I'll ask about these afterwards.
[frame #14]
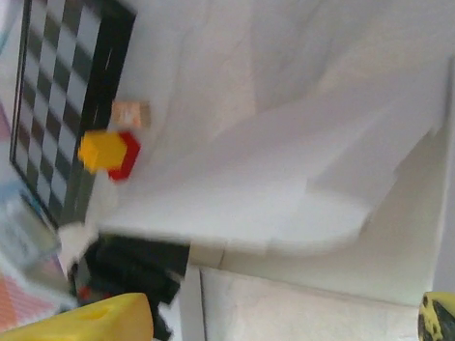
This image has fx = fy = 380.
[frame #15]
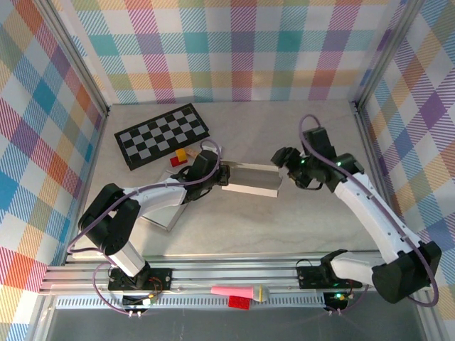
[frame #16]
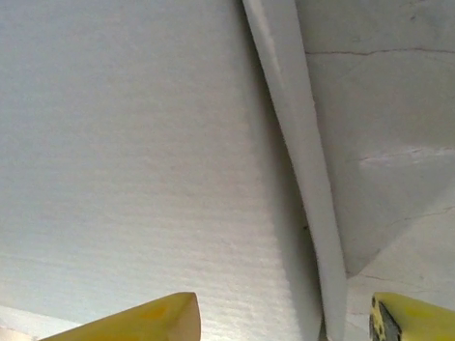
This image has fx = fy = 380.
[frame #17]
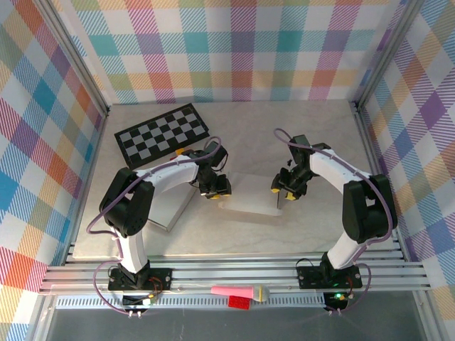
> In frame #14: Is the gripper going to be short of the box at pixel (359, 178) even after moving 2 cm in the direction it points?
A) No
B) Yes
B
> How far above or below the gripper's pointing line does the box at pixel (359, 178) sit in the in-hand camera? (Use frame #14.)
1.0 cm up
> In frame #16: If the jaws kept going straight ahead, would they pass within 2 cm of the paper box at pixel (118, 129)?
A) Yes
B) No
B
